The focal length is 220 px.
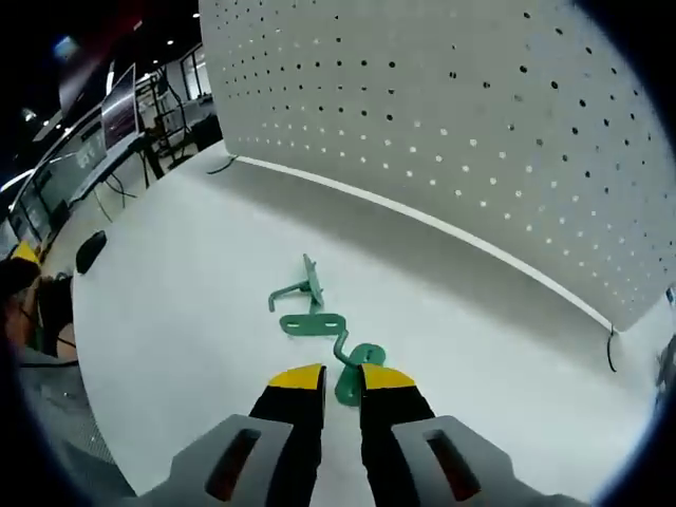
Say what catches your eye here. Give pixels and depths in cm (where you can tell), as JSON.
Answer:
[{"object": "desk", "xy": [169, 318], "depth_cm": 15.9}, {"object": "pegboard", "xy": [507, 115], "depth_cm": 10.3}, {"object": "green hook", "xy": [340, 357]}]

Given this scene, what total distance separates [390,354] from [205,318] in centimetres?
15.2

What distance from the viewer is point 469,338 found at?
14.4 cm

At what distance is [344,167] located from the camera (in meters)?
0.24

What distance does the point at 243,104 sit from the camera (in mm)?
241

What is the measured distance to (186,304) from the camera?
0.554 ft

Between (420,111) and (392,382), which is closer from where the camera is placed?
(392,382)

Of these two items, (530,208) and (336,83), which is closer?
(530,208)

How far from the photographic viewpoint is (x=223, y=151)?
1.298ft

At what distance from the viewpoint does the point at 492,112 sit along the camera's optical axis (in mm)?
109

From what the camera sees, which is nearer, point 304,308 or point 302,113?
point 304,308

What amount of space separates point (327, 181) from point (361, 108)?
0.383ft

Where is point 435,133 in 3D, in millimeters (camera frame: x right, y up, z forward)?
(78, 106, 152)

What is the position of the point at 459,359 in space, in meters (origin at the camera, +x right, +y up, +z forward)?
(0.086, -0.072, 0.135)

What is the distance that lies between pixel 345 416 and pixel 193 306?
6.17 inches

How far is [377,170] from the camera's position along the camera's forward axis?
21.5cm

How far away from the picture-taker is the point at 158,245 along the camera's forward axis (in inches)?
8.70
